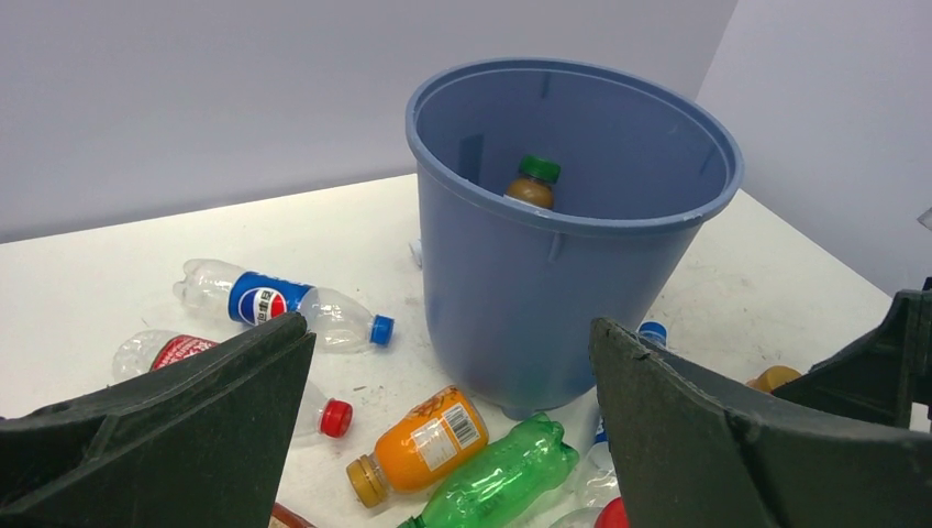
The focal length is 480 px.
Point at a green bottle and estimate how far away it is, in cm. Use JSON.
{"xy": [525, 462], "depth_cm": 39.1}
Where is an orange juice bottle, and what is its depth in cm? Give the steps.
Position in the image: (437, 435)
Edges: (356, 491), (476, 411)
Size in the image = sqrt((476 - 356)^2 + (491 - 411)^2) = 144 px
Actual size: about 11.7 cm
Distance = focal length * actual size / size in the image = 480 * 11.7 / 144 = 39.0 cm
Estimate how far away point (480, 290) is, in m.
0.346
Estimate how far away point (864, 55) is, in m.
0.661
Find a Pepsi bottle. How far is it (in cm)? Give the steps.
Position in the image: (244, 296)
Edges: (185, 274), (389, 340)
Size in the image = sqrt((389 - 185)^2 + (340 - 274)^2) = 214 px
Actual size: about 23.0 cm
Distance = focal length * actual size / size in the image = 480 * 23.0 / 214 = 51.6 cm
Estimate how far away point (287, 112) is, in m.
0.631
